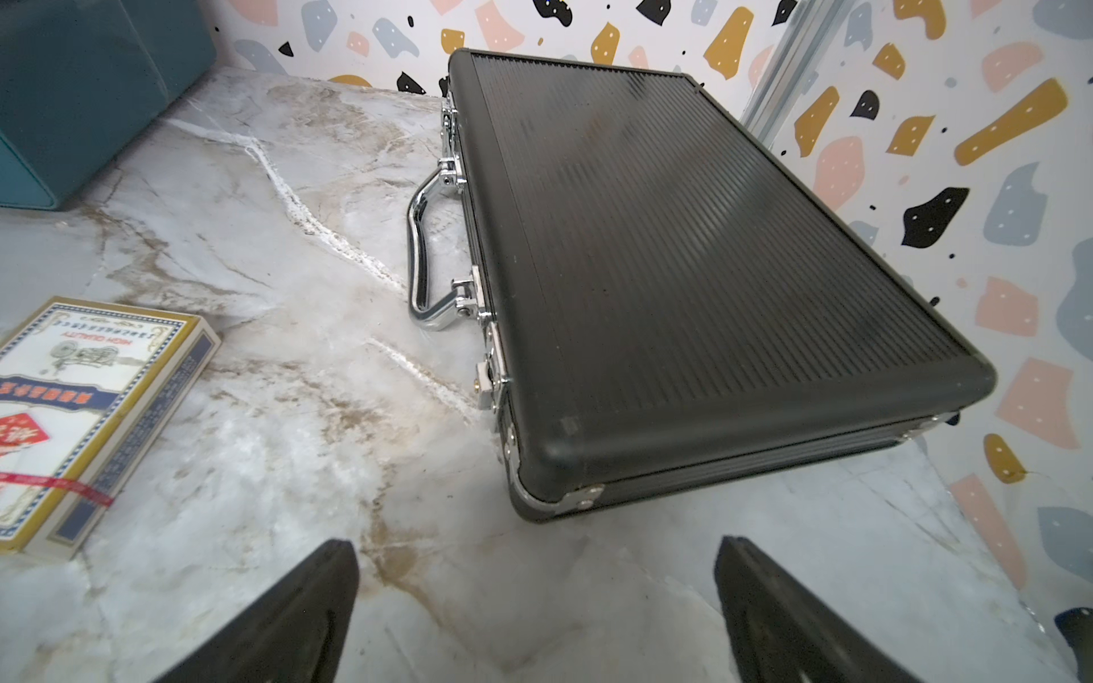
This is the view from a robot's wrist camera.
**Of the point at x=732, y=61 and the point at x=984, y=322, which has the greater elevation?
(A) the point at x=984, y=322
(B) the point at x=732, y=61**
B

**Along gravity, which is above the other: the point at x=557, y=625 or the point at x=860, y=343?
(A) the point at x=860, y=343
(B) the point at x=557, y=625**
A

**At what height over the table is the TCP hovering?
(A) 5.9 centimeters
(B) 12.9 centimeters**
A

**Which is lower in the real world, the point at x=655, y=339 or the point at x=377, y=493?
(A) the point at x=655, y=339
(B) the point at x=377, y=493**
B

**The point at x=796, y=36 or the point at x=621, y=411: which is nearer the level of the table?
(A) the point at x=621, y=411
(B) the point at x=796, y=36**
A

